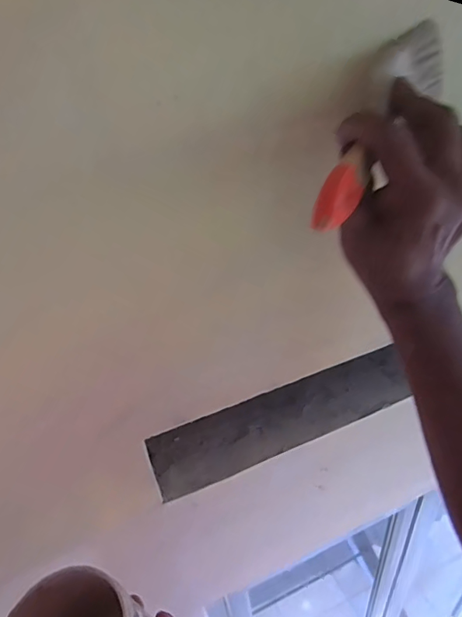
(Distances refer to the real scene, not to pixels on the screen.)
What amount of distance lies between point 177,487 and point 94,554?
0.385 ft

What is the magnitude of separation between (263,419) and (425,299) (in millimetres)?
338

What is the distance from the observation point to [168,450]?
0.56 metres

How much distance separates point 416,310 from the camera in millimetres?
292

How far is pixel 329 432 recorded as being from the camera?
1.854 feet

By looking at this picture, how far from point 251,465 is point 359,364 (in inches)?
8.75

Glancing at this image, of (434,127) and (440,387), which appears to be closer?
(434,127)

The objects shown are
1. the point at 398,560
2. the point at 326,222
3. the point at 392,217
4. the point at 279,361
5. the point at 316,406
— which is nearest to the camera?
the point at 326,222

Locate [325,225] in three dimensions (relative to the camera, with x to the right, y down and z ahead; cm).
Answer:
(5.3, -4.6, 23.7)

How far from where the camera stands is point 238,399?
46.0 cm

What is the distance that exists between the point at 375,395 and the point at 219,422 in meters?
0.22

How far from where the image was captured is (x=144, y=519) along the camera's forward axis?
1.634 feet

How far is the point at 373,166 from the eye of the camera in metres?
0.26

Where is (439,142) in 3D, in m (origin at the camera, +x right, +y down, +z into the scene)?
(0.126, -0.100, 0.256)

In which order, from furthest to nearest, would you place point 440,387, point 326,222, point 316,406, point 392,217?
point 316,406, point 440,387, point 392,217, point 326,222

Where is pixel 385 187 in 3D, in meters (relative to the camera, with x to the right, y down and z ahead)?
(0.094, -0.074, 0.259)

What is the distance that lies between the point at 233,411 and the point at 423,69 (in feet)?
1.47

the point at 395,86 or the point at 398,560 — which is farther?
the point at 398,560

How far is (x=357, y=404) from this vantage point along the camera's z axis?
1.951 ft

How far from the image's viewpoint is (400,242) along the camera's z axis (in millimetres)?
265

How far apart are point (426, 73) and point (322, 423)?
0.42 m

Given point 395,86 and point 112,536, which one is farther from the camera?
point 112,536

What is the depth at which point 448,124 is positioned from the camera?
0.25 meters
